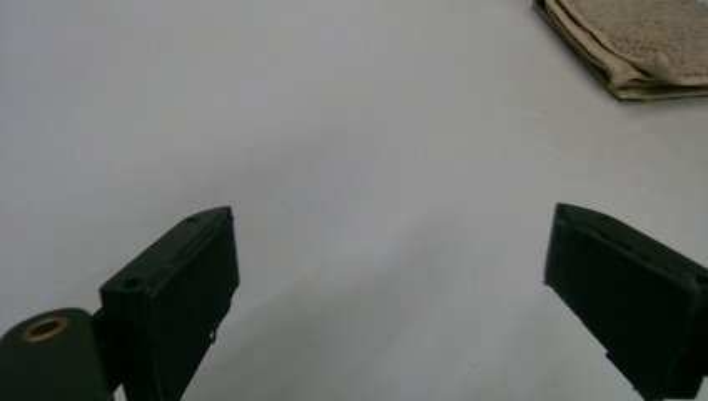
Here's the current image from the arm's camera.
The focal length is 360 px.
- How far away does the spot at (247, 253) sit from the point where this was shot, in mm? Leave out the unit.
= 140
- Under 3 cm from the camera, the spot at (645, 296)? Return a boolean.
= False
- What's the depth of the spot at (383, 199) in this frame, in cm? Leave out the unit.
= 16.1
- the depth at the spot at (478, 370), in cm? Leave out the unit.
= 12.2
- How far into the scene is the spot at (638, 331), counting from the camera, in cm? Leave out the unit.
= 6.8
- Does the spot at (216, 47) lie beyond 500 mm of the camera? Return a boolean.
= False
